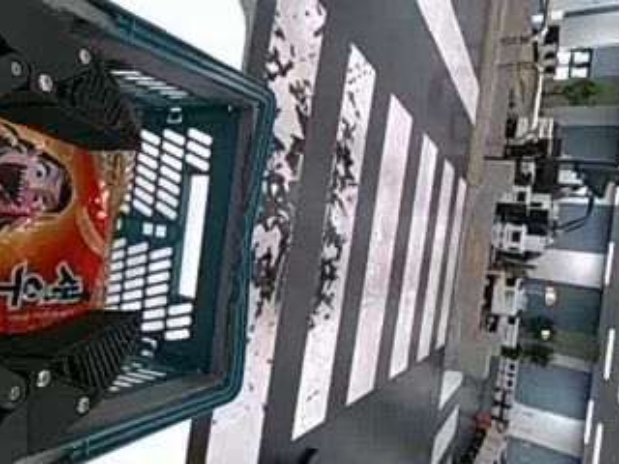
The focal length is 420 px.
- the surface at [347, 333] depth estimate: 2.81 m
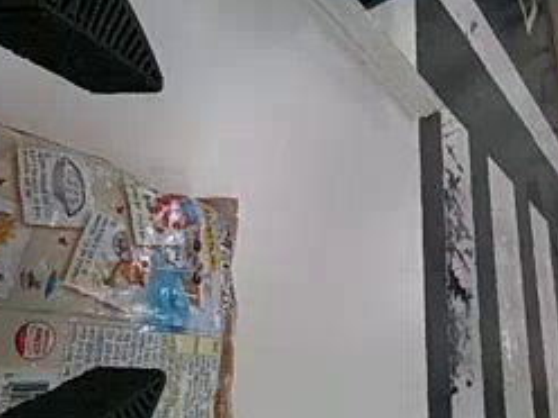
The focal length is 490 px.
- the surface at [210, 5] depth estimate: 0.42 m
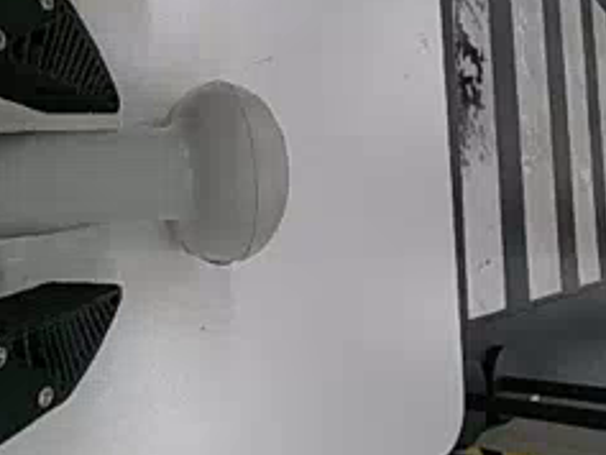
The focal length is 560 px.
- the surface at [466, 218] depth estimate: 2.28 m
